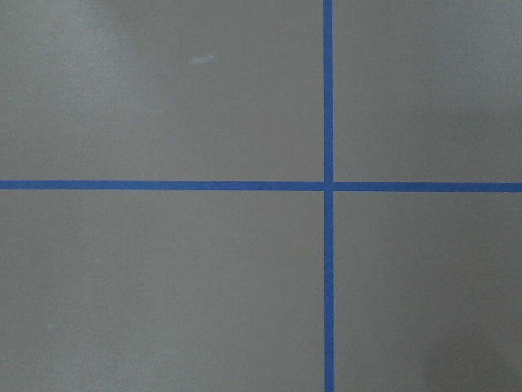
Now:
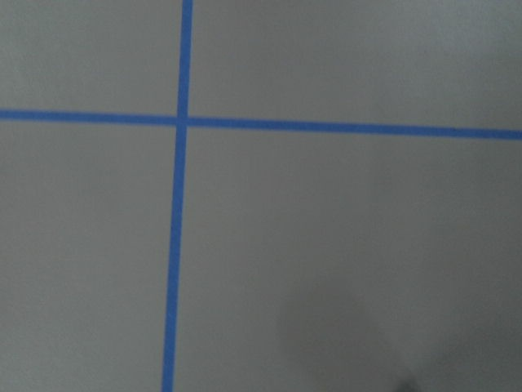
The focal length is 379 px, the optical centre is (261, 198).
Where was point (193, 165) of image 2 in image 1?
[340, 226]
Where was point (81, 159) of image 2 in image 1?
[244, 224]
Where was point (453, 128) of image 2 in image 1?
out of view
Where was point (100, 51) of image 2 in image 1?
[254, 128]
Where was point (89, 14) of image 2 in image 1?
[243, 95]
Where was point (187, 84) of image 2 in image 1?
[331, 153]
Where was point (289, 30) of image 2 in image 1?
[421, 98]
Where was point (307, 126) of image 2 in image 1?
[442, 186]
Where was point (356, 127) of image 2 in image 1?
[489, 186]
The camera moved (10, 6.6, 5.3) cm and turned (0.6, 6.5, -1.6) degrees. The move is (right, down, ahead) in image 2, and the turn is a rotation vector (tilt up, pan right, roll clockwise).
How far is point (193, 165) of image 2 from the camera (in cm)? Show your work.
Same point in image 1: (340, 226)
Lens distortion: small
Without the rotation = (340, 226) rotated by (-0.6, -6.5, 1.6) degrees = (295, 231)
Shift in x = 295 - 193 = 102 px
Pixels from centre = 295 - 261 = 34 px
Depth = (focal length · move right - pixels from centre · move ahead) / shift = (379 · 10 - 34 · 5.3) / 102 = (3790 - 180.2) / 102 = 3609.8 / 102 = 35.4 cm
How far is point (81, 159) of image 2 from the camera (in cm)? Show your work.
Same point in image 1: (244, 224)
Lens distortion: small
Without the rotation = (244, 224) rotated by (-0.6, -6.5, 1.6) degrees = (200, 227)
Shift in x = 200 - 81 = 119 px
Pixels from centre = 200 - 261 = -61 px
Depth = (focal length · move right - pixels from centre · move ahead) / shift = (379 · 10 - (-61) · 5.3) / 119 = (3790 - (-323.3)) / 119 = 4113.3 / 119 = 34.6 cm
